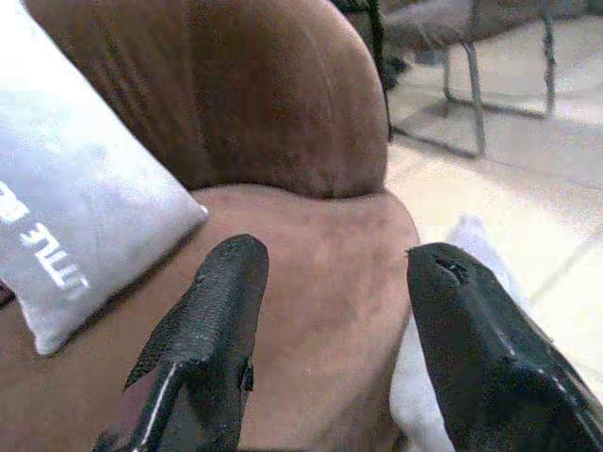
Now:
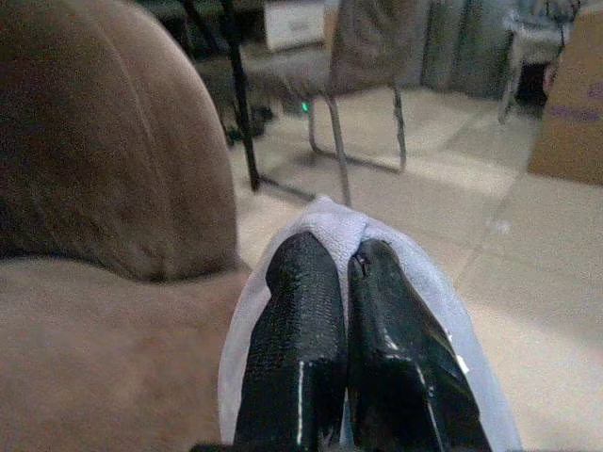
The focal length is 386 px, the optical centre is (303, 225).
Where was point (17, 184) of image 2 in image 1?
[236, 129]
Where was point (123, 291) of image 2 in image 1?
[305, 204]
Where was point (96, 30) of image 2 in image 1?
[292, 14]
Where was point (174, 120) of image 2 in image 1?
[347, 76]
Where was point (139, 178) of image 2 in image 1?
[322, 121]
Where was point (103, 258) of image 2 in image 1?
[290, 181]
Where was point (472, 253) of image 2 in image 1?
out of view
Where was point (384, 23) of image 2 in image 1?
out of view
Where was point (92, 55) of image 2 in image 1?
[291, 33]
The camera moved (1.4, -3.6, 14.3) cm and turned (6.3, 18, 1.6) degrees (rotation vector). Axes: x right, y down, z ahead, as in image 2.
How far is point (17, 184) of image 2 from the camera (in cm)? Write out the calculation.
In image 1: (236, 129)
Lens distortion: small
Without the rotation = (236, 129) rotated by (-6.3, -18, -1.6) degrees = (100, 169)
Parallax in x = 100 - 17 = 83 px
Pixels from centre = 100 - 303 = -203 px
Depth = (focal length * move right - pixels from centre * move ahead) / parallax = (386 * 1.4 - (-203) * 14.3) / 83 = (540.4 - (-2902.9)) / 83 = 3443.3 / 83 = 41.5 cm
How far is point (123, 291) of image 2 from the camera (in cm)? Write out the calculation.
In image 1: (305, 204)
Lens distortion: small
Without the rotation = (305, 204) rotated by (-6.3, -18, -1.6) degrees = (180, 249)
Parallax in x = 180 - 123 = 57 px
Pixels from centre = 180 - 303 = -123 px
Depth = (focal length * move right - pixels from centre * move ahead) / parallax = (386 * 1.4 - (-123) * 14.3) / 57 = (540.4 - (-1758.9)) / 57 = 2299.3 / 57 = 40.3 cm
